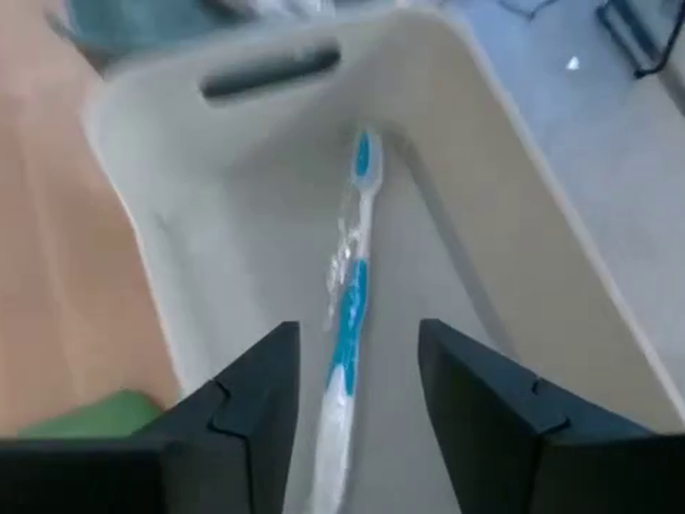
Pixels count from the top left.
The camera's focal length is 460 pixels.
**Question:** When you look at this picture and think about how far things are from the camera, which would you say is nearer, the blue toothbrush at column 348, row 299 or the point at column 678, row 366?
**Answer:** The blue toothbrush at column 348, row 299.

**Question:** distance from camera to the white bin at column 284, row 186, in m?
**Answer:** 0.224 metres.

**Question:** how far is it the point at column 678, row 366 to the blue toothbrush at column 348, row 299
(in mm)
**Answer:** 1306 millimetres.

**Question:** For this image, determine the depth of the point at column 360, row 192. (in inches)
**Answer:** 8.9 inches.

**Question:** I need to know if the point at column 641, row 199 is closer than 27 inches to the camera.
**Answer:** Nope.

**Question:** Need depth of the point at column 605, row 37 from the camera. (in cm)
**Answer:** 146.6 centimetres.

